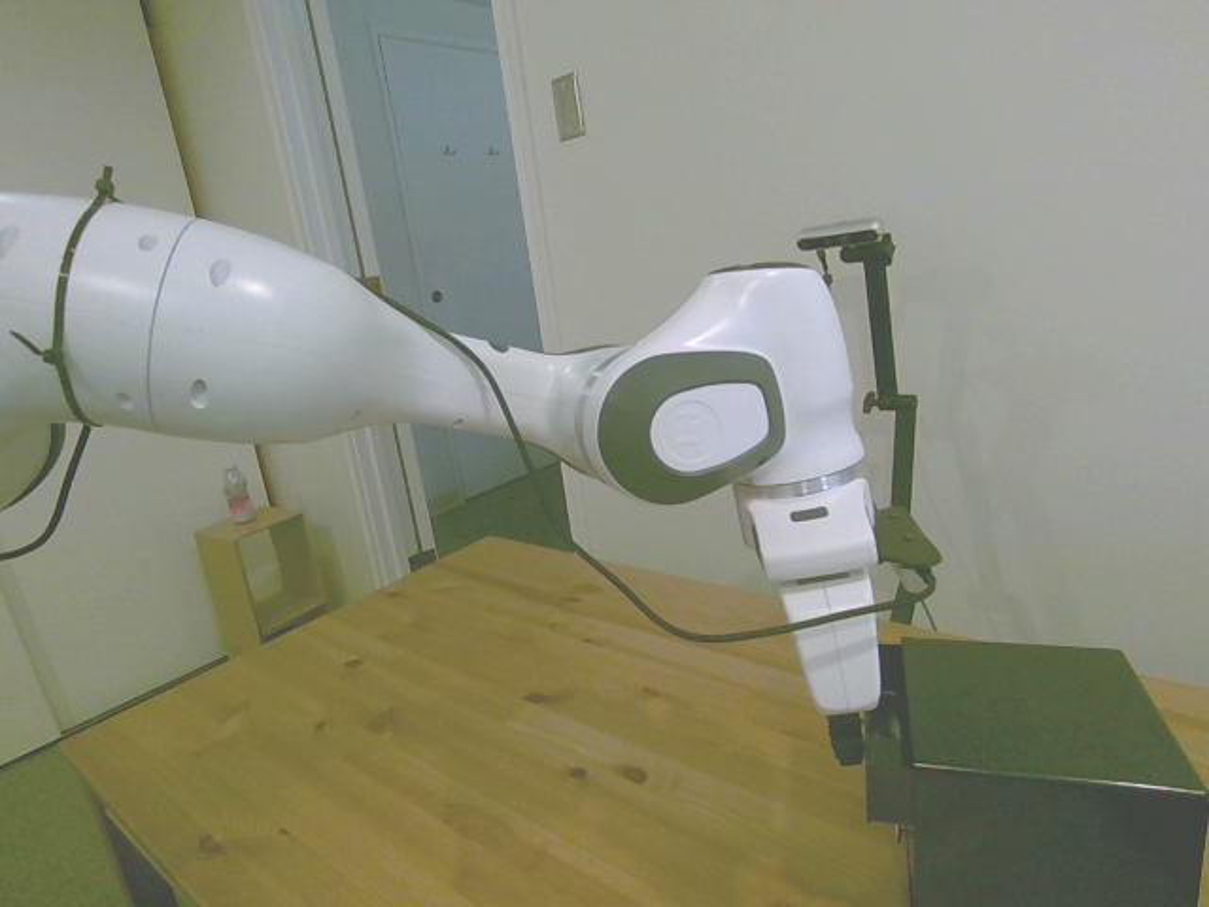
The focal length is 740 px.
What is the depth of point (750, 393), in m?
0.411
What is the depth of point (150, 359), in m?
0.329
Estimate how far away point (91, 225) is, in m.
0.328
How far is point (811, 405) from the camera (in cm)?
43.5
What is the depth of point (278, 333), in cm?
34.3
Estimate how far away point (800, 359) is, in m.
0.430
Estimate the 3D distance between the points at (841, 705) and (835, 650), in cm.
3.3
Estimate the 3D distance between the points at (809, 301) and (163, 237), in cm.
33.2
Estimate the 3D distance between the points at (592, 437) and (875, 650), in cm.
19.4
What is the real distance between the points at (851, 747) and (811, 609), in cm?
16.6
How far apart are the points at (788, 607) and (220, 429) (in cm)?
30.9
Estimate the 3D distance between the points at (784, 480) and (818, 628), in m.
0.089
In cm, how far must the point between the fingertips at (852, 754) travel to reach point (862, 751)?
1.4
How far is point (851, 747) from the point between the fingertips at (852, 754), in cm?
1.6
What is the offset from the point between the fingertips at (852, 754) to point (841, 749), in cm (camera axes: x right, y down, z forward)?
-1.1, -0.8, -1.0
